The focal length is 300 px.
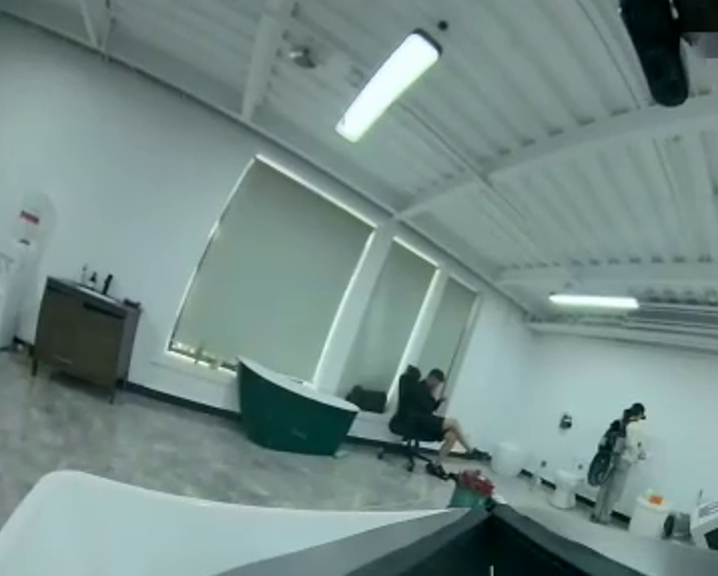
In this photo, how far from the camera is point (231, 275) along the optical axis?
349.6cm

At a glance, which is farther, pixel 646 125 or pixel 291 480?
pixel 291 480

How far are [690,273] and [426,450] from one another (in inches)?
156.42

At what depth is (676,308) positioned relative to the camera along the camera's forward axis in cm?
218.2

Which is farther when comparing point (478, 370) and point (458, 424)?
point (478, 370)

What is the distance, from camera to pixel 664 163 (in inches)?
55.35

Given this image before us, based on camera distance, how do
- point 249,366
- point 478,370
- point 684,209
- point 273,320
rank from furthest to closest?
point 478,370
point 273,320
point 249,366
point 684,209

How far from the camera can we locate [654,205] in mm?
1732

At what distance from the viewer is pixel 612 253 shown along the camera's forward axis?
2.542m

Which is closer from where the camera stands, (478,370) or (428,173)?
(428,173)

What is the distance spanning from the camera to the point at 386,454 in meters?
3.436

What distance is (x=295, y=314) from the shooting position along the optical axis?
3.688 m

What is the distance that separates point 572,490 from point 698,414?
1.995 metres

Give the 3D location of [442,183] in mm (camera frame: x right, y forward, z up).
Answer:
(806, 3119, 1119)

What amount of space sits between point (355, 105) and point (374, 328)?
8.313ft

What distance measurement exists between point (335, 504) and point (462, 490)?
0.991 m

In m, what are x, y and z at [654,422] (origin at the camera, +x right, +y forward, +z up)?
(3.672, 2.322, -1.633)

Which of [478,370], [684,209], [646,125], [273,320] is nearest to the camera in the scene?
[646,125]

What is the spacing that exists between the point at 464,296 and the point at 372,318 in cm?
147.5

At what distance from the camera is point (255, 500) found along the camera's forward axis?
1760mm

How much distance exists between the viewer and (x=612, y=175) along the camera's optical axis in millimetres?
1813

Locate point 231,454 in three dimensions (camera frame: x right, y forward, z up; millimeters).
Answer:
(-1133, 2359, -1281)

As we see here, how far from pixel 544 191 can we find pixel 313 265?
263.5 cm
